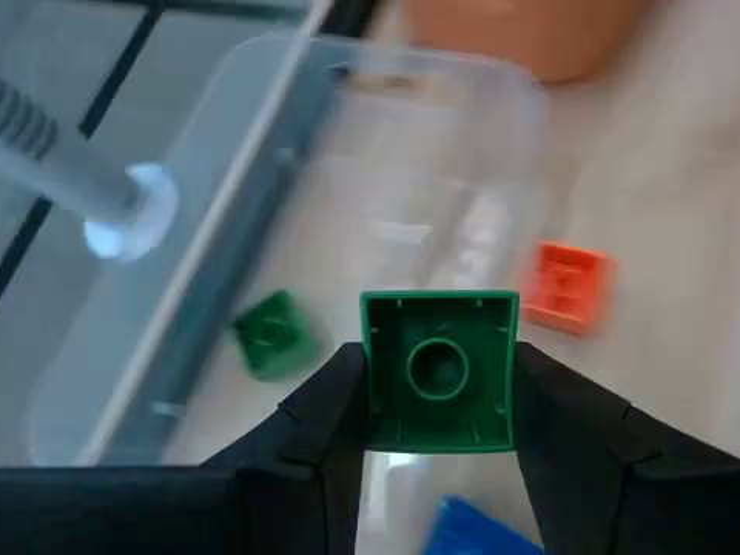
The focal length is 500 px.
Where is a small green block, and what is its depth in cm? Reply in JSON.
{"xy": [440, 333], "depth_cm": 10.1}
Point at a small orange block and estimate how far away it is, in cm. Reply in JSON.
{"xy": [566, 287], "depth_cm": 20.9}
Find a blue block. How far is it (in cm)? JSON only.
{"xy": [467, 532], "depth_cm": 18.6}
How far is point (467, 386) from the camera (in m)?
0.10
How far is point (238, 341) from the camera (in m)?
0.22
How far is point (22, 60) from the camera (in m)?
1.55
